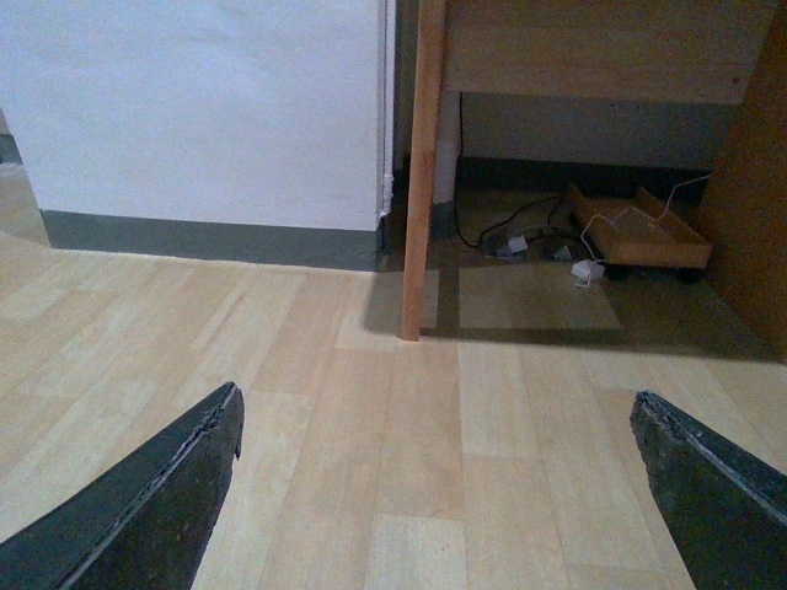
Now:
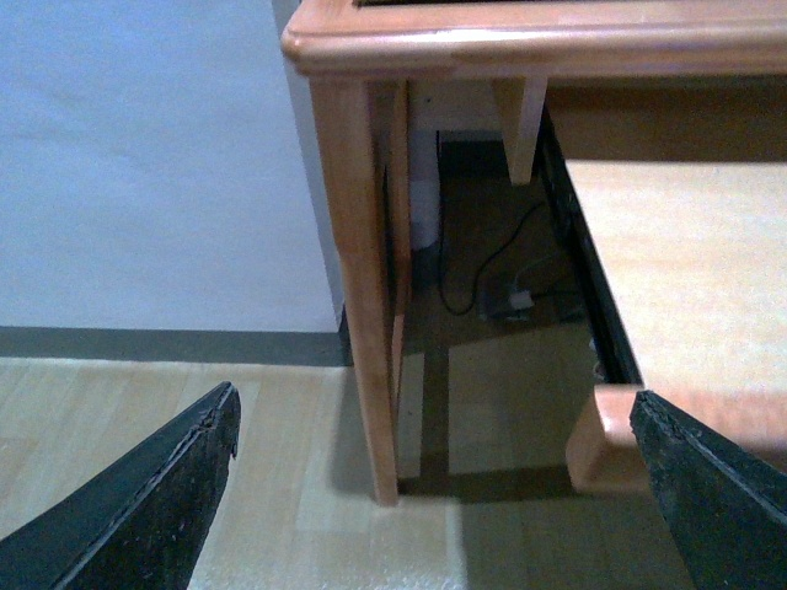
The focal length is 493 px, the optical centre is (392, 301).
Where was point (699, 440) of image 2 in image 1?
on the gripper
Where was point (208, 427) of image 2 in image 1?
on the gripper
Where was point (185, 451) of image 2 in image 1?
on the gripper
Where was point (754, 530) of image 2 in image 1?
on the gripper
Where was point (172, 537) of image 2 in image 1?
on the gripper
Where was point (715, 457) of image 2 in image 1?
on the gripper
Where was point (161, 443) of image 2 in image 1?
on the gripper
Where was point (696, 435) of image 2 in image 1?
on the gripper
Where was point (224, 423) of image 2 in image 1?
on the gripper
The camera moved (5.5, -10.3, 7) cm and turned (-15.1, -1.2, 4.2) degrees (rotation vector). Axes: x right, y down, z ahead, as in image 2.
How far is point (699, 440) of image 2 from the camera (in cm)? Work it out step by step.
Match in image 1: it moves with the camera, so can't triangulate
Estimated depth ≈ 8.2 cm
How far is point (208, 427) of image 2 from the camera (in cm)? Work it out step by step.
Match in image 1: it moves with the camera, so can't triangulate
Estimated depth ≈ 8.4 cm
